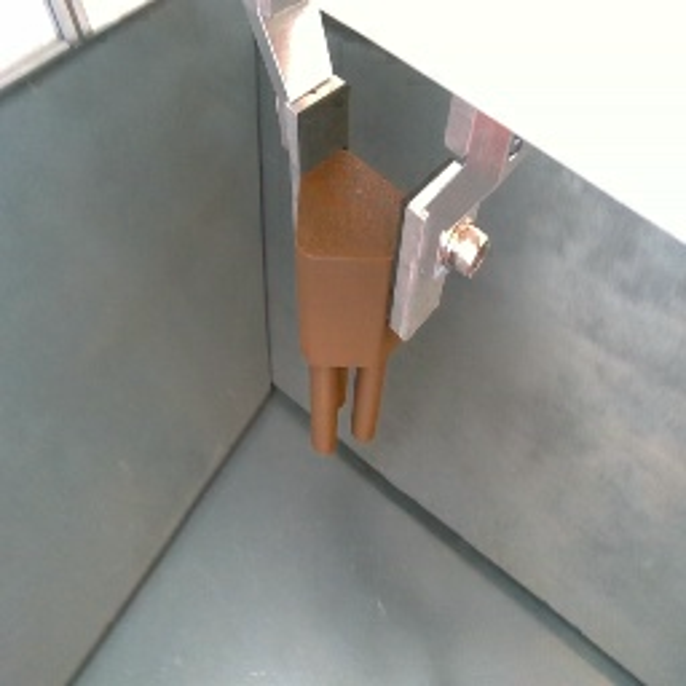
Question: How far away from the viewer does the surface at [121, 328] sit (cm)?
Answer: 26

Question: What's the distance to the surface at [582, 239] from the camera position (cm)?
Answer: 24

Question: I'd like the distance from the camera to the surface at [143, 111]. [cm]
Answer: 27

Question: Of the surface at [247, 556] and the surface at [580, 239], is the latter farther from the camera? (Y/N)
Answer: N

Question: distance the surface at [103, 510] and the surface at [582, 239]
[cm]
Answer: 31

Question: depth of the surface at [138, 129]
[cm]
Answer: 27

